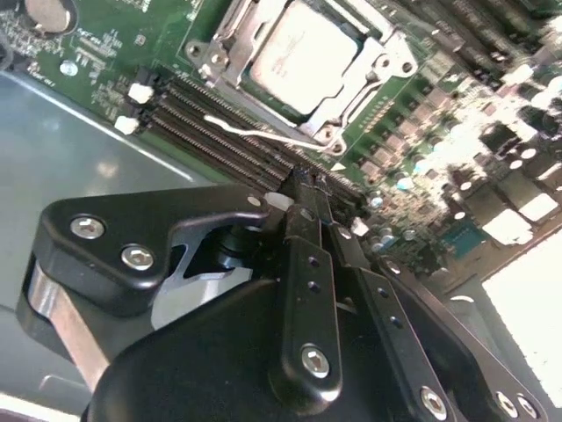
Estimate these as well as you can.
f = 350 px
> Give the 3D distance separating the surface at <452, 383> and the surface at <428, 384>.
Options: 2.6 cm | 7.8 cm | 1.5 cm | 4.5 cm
2.6 cm
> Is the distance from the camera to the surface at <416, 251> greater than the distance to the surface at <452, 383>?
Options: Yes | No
Yes
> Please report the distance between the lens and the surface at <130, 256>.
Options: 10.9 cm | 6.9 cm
6.9 cm
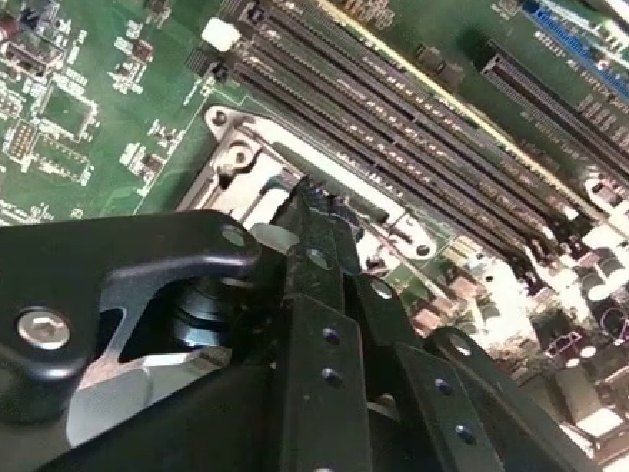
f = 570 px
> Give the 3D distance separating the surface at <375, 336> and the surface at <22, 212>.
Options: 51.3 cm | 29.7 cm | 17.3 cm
17.3 cm
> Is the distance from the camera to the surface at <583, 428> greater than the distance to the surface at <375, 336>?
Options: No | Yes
Yes
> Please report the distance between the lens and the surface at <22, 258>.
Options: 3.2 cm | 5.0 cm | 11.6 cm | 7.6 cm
7.6 cm
